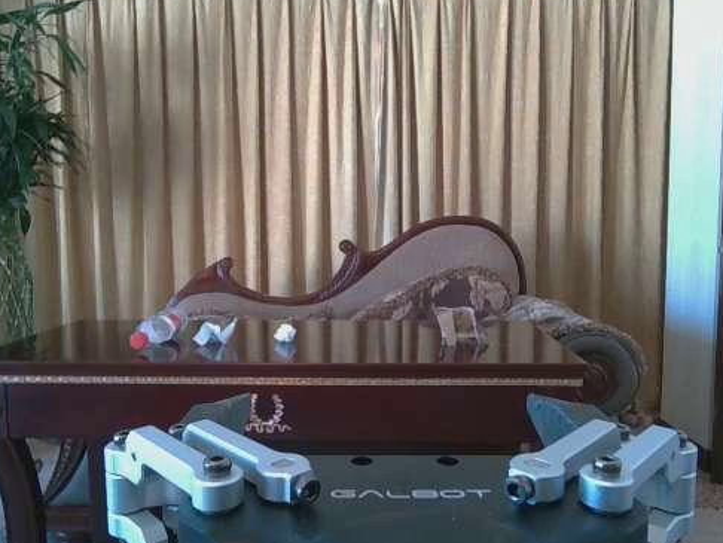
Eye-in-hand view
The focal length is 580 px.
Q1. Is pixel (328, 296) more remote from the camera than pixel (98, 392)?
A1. yes

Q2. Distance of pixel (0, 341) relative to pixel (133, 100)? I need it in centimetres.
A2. I'd say 143 cm.

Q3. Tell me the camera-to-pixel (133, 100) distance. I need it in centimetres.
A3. Approximately 317 cm.

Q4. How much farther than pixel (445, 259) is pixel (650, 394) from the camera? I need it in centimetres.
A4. Approximately 41 cm.

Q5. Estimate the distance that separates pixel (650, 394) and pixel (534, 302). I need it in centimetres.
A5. Estimated: 113 cm.

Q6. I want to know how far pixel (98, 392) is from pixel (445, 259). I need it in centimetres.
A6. Best guess: 176 cm.

